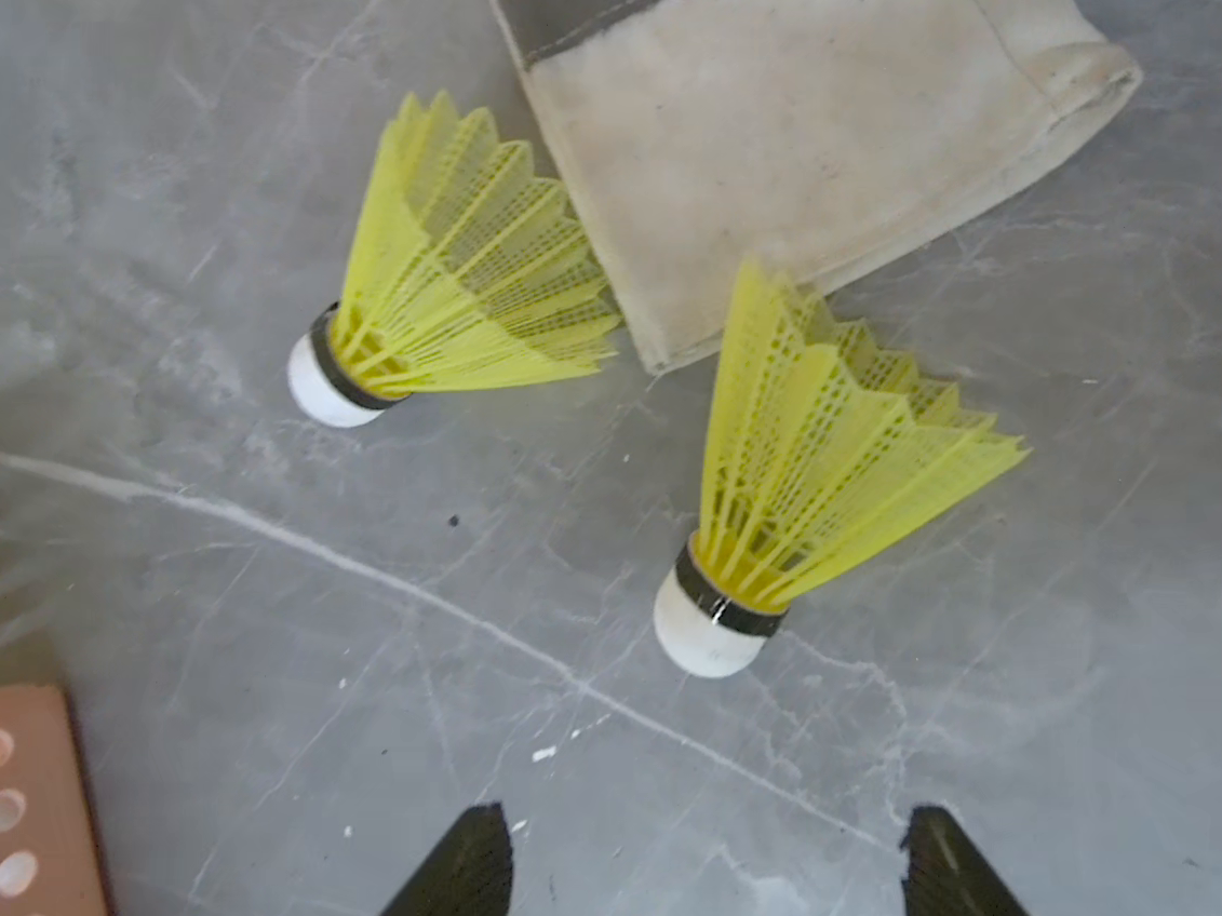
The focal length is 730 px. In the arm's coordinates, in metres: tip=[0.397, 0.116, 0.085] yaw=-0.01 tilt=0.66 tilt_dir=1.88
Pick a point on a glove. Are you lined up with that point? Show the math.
Glove: pixel (762, 63)
Going straight down, the gripper lands at: (774, 722)
Gap right in the picture: about -0.001 m
Gap up in the picture: about 0.152 m
Picture right, in the arm's axes = (cos(yaw), sin(yaw)) = (cos(-0.01), sin(-0.01)) = (1.000, -0.010)
Picture up, in the arm's axes = (-sin(yaw), cos(yaw)) = (0.010, 1.000)
Move = gap right * picture right + gap up * picture up = -0.001 * (1.000, -0.010) + 0.152 * (0.010, 1.000) = (0.001, 0.152) m
Target = tip + move = (0.397, 0.116) + (0.001, 0.152) = (0.398, 0.268) m
Distance to move = sqrt(0.001^2 + 0.152^2) = 0.152 m
Lined up (within 0.02 m)? 0.152 >= 0.02, so no
